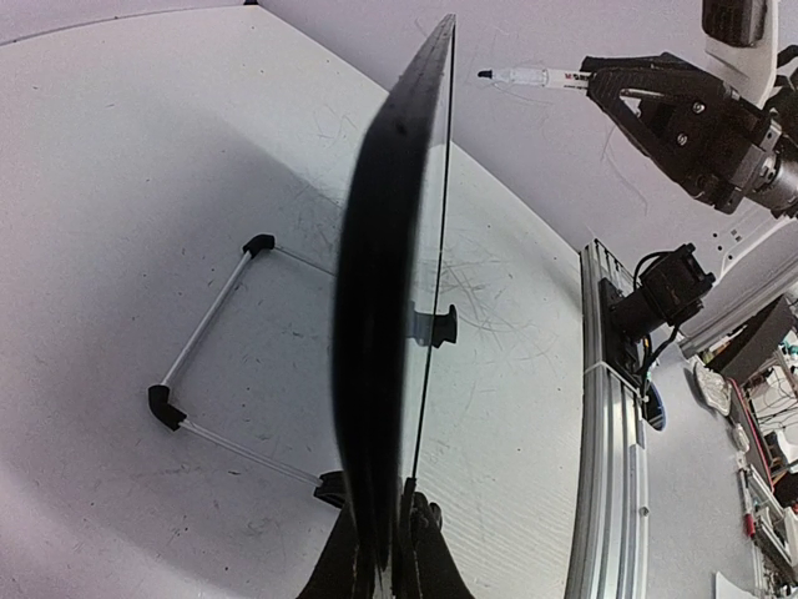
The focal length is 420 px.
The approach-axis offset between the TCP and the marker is 152 millimeters.
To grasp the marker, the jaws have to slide right.
